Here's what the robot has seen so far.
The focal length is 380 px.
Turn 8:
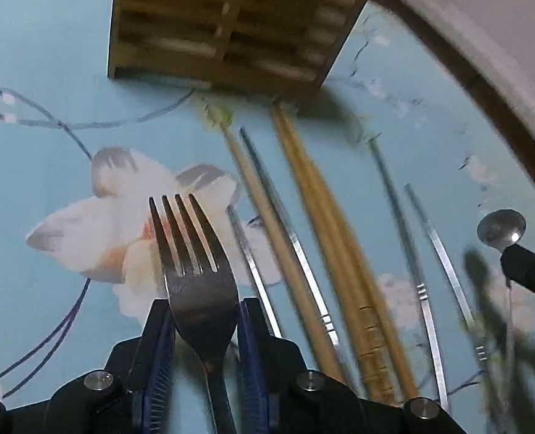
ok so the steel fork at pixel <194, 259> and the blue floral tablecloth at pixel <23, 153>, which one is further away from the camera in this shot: the blue floral tablecloth
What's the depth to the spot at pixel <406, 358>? 17.5 cm
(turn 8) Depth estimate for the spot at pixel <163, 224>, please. 14.6 cm
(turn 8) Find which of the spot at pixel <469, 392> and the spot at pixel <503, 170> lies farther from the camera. the spot at pixel <503, 170>
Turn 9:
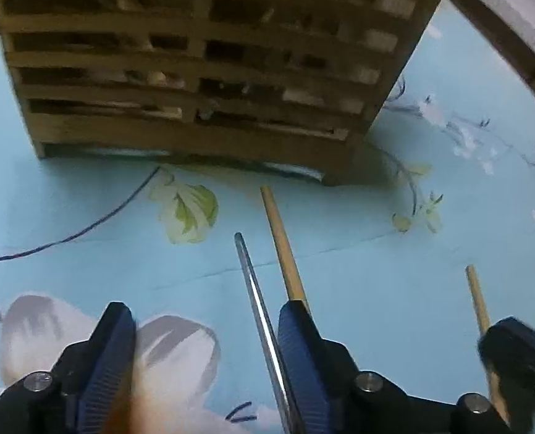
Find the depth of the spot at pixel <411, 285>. 15.8 cm
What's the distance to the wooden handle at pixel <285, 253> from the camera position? 15.0 cm
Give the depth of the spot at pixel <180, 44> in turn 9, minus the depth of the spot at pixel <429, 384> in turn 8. -6.0 cm
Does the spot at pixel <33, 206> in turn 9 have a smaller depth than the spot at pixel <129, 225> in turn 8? yes
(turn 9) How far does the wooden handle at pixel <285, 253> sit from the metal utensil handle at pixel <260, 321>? 3.0 cm
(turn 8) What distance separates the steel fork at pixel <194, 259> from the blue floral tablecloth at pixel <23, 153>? 10.7 cm
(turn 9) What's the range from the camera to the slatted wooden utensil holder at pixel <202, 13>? 10.2 cm
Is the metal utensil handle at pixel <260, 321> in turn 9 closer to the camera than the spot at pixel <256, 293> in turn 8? yes
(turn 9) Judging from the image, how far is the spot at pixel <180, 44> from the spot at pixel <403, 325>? 13.5 cm
